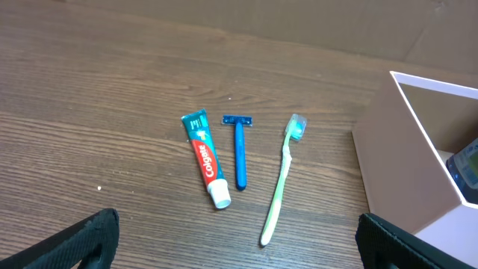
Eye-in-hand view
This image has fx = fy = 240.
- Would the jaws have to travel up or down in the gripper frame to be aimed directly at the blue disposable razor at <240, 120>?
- down
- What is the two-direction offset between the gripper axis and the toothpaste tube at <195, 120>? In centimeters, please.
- left by 5.8 cm, then down by 5.1 cm
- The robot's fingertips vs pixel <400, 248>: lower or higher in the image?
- higher
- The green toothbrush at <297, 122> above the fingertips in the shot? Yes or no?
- yes
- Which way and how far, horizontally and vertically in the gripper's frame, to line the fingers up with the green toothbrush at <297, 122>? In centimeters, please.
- right by 8.2 cm, then down by 6.4 cm
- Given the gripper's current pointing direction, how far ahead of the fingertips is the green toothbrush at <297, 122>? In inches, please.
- 9.7 in
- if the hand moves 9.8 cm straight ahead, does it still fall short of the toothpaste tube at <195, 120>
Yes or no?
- yes
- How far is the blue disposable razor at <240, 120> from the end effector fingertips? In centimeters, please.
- 24.2 cm
